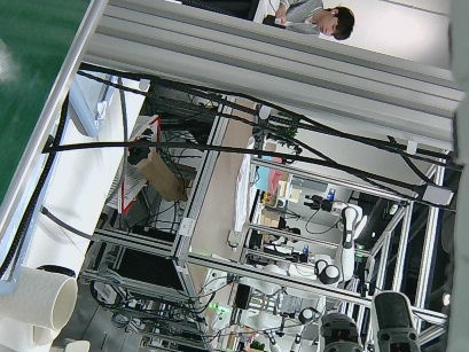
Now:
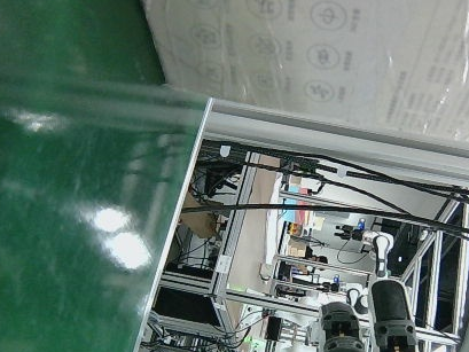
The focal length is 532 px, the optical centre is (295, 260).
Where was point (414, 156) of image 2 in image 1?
[335, 98]
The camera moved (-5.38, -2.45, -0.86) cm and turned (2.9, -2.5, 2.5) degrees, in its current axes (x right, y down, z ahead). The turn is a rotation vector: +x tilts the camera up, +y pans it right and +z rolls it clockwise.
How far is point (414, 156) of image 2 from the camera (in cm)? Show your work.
Match in image 1: (335, 98)
Lens distortion: small
With the camera's turn undone = (335, 98) rotated by (-2.9, 2.5, -2.5) degrees = (351, 124)
Shift in x = 351 - 414 = -63 px
Pixels from centre = 351 - 295 = 56 px
Depth = (focal length × move right - pixels from centre × move ahead) / shift = (532 × (-5.38) - 56 × (-0.86)) / (-63) = (-2862.16 - (-48.16)) / (-63) = -2814 / (-63) = 44.7 cm
